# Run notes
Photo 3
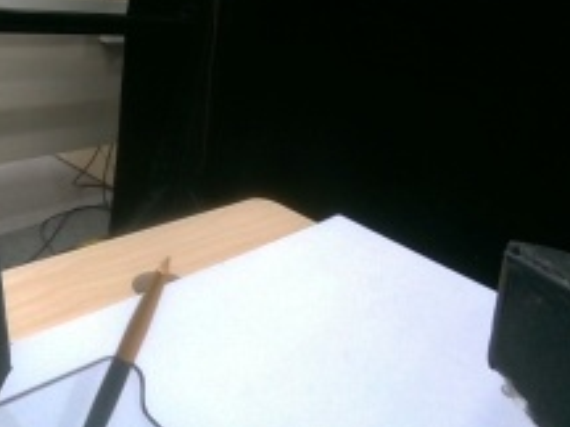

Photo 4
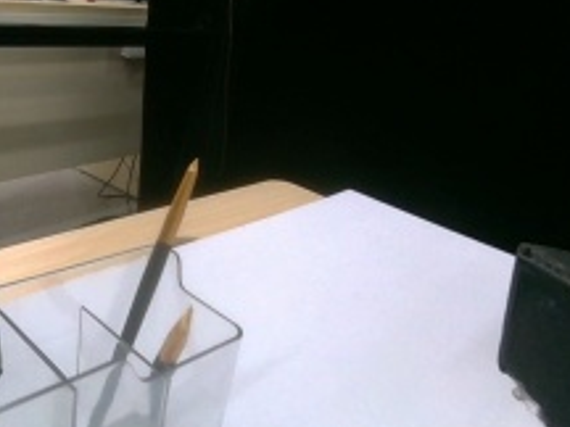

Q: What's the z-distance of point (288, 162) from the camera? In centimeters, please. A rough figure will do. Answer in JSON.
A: {"result_cm": 160}
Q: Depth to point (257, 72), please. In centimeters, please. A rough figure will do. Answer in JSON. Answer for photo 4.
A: {"result_cm": 160}
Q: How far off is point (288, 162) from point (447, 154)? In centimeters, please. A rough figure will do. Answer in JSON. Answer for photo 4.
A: {"result_cm": 44}
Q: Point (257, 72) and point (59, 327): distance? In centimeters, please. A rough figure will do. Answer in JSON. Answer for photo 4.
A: {"result_cm": 144}
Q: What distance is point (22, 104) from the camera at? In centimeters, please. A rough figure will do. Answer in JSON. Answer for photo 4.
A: {"result_cm": 155}
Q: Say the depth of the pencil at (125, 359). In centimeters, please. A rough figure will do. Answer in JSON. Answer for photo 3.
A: {"result_cm": 19}
